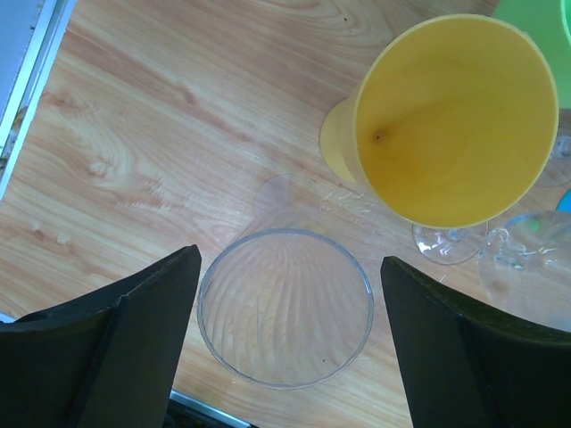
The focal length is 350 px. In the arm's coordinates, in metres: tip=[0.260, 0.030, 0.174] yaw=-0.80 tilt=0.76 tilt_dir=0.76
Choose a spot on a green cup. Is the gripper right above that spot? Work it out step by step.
Green cup: at (542, 18)
Spot straight below the gripper: (290, 216)
Offset right in the picture: about 0.101 m
Offset up in the picture: about 0.103 m
Picture right, in the arm's axes = (cos(yaw), sin(yaw)) = (cos(-0.80), sin(-0.80)) = (0.697, -0.717)
Picture up, in the arm's axes = (-sin(yaw), cos(yaw)) = (0.717, 0.697)
Move = offset right * picture right + offset up * picture up = 0.101 * (0.697, -0.717) + 0.103 * (0.717, 0.697) = (0.144, -0.001) m
Goal = tip + move = (0.260, 0.030) + (0.144, -0.001) = (0.404, 0.029) m
Length of the move = sqrt(0.144^2 + (-0.001)^2) = 0.144 m
Lined up (within 0.02 m)? 0.144 >= 0.02, so no
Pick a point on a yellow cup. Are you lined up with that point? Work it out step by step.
Yellow cup: at (447, 128)
Spot straight below the gripper: (290, 216)
Offset right in the picture: about 0.091 m
Offset up in the picture: about 0.065 m
Picture right, in the arm's axes = (cos(yaw), sin(yaw)) = (cos(-0.80), sin(-0.80)) = (0.697, -0.717)
Picture up, in the arm's axes = (-sin(yaw), cos(yaw)) = (0.717, 0.697)
Move = offset right * picture right + offset up * picture up = 0.091 * (0.697, -0.717) + 0.065 * (0.717, 0.697) = (0.110, -0.020) m
Goal = tip + move = (0.260, 0.030) + (0.110, -0.020) = (0.370, 0.010) m
Length of the move = sqrt(0.110^2 + (-0.020)^2) = 0.112 m
Lined up (within 0.02 m)? 0.112 >= 0.02, so no
